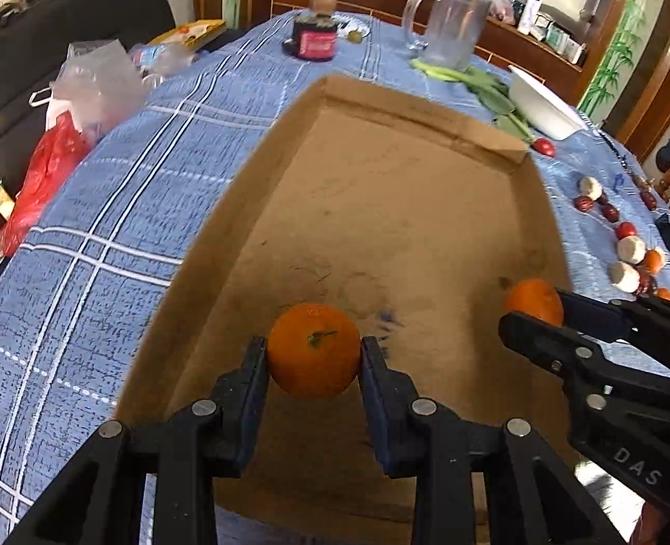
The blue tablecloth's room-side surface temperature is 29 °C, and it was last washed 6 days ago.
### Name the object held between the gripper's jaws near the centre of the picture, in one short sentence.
It is an orange citrus fruit, such as a tangerine.

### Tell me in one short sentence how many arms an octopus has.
An octopus has eight arms.

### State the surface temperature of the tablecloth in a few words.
29 °C

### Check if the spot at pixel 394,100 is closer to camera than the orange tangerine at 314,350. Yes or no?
no

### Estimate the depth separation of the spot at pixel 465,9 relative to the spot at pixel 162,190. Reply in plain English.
Around 0.115 m deeper.

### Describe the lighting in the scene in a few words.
Fairly bright indoor light

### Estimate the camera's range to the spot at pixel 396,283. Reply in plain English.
The camera is 0.181 m from the spot at pixel 396,283.

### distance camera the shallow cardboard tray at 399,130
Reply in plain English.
Around 0.270 m.

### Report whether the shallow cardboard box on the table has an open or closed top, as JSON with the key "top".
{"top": "open"}

